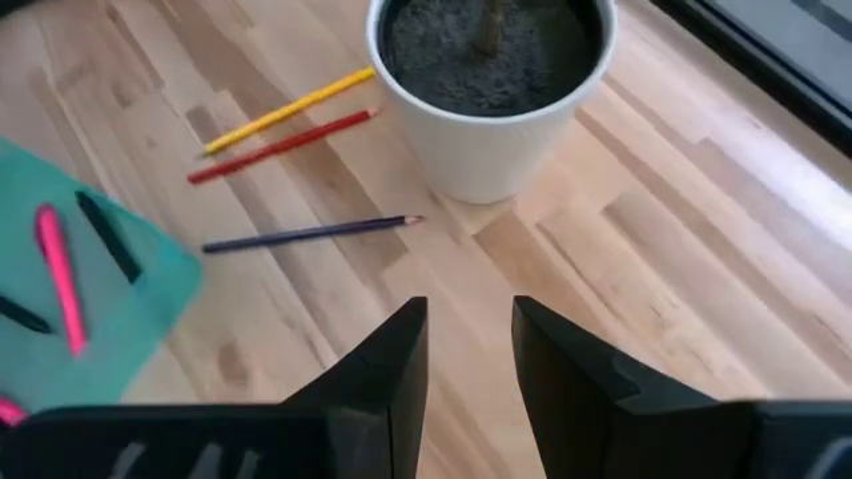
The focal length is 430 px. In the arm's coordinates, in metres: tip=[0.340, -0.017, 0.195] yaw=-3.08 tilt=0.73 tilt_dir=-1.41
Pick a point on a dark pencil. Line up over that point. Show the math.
Dark pencil: at (350, 228)
Going straight down, the gripper lands at: (477, 371)
Offset right in the image ≈ -0.096 m
Offset up in the image ≈ 0.108 m
Image right, in the arm's axes = (cos(yaw), sin(yaw)) = (cos(-3.08), sin(-3.08)) = (-0.998, -0.062)
Image up, in the arm's axes = (-sin(yaw), cos(yaw)) = (0.062, -0.998)
Move = offset right × image right + offset up × image up = -0.096 × (-0.998, -0.062) + 0.108 × (0.062, -0.998) = (0.103, -0.102) m
Goal = tip + move = (0.340, -0.017) + (0.103, -0.102) = (0.443, -0.119) m
Distance to move = √(0.103² + (-0.102)²) = 0.145 m
Lined up before moving (within 0.02 m)? 0.145 ≥ 0.02, so no
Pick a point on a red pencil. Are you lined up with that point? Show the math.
Red pencil: at (324, 131)
Going straight down, the gripper lands at: (477, 371)
Offset right in the image ≈ -0.124 m
Offset up in the image ≈ 0.197 m
Image right, in the arm's axes = (cos(yaw), sin(yaw)) = (cos(-3.08), sin(-3.08)) = (-0.998, -0.062)
Image up, in the arm's axes = (-sin(yaw), cos(yaw)) = (0.062, -0.998)
Move = offset right × image right + offset up × image up = -0.124 × (-0.998, -0.062) + 0.197 × (0.062, -0.998) = (0.136, -0.189) m
Goal = tip + move = (0.340, -0.017) + (0.136, -0.189) = (0.476, -0.206) m
Distance to move = √(0.136² + (-0.189)²) = 0.233 m
Lined up (within 0.02 m)? 0.233 ≥ 0.02, so no
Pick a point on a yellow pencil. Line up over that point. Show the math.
Yellow pencil: at (246, 131)
Going straight down, the gripper lands at: (477, 371)
Offset right in the image ≈ -0.192 m
Offset up in the image ≈ 0.199 m
Image right, in the arm's axes = (cos(yaw), sin(yaw)) = (cos(-3.08), sin(-3.08)) = (-0.998, -0.062)
Image up, in the arm's axes = (-sin(yaw), cos(yaw)) = (0.062, -0.998)
Move = offset right × image right + offset up × image up = -0.192 × (-0.998, -0.062) + 0.199 × (0.062, -0.998) = (0.204, -0.187) m
Goal = tip + move = (0.340, -0.017) + (0.204, -0.187) = (0.544, -0.204) m
Distance to move = √(0.204² + (-0.187)²) = 0.277 m
Lined up before moving (within 0.02 m)? 0.277 ≥ 0.02, so no
